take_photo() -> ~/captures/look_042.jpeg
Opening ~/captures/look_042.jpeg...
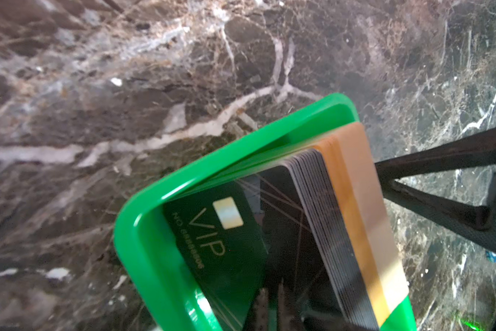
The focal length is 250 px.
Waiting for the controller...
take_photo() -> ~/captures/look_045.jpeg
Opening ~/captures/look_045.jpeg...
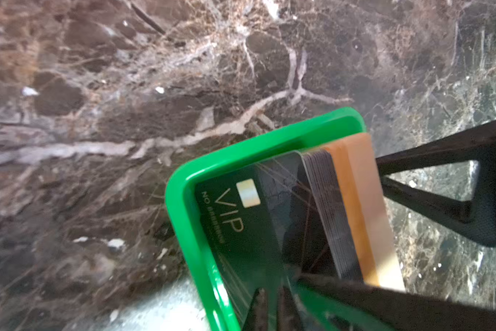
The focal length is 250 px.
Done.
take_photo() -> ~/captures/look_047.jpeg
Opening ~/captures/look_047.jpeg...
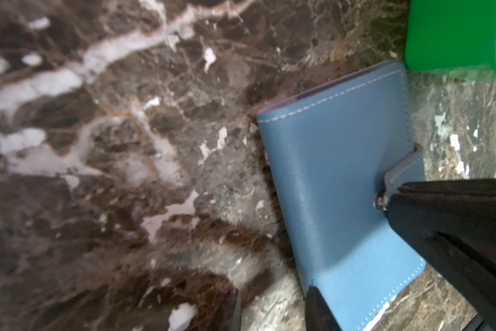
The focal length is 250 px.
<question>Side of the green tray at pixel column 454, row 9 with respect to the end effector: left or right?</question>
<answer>right</answer>
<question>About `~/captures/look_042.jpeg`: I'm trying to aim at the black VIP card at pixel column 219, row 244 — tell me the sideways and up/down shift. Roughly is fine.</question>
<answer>2 centimeters left, 2 centimeters up</answer>
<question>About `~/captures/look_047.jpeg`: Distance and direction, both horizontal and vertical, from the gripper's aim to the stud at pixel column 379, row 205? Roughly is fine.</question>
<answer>5 centimeters right, 2 centimeters up</answer>
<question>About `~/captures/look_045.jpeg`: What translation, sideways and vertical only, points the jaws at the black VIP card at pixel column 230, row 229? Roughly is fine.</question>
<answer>2 centimeters left, 1 centimeter up</answer>
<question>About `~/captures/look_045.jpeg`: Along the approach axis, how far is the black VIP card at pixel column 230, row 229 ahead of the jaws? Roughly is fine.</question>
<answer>3 centimeters</answer>
